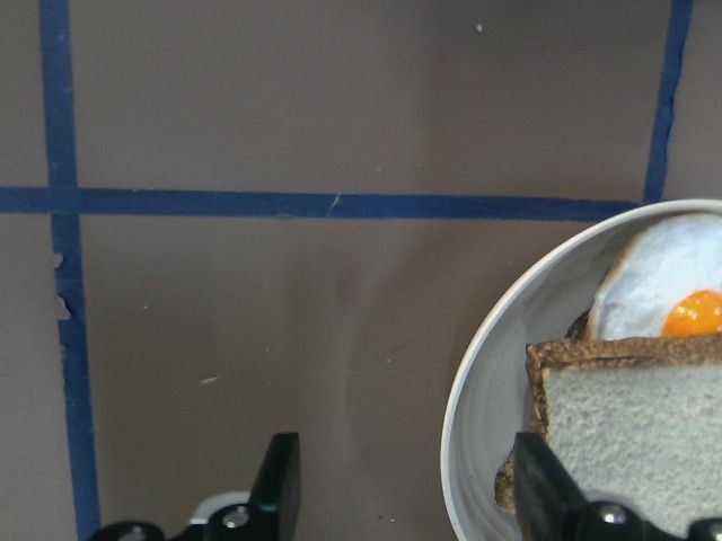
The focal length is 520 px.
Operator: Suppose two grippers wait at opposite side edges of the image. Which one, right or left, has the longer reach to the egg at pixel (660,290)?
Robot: left
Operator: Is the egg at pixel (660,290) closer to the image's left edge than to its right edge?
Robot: no
